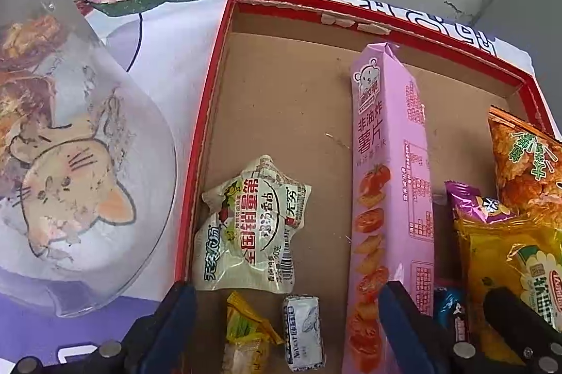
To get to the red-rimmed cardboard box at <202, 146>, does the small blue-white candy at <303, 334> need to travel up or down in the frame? Up.
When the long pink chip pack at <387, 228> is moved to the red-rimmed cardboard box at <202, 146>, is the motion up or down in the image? Up.
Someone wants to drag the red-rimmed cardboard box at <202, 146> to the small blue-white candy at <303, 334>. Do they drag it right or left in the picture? Right.
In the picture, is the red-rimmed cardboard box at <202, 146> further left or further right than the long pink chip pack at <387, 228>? Left.
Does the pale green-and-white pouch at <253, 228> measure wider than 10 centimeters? No.
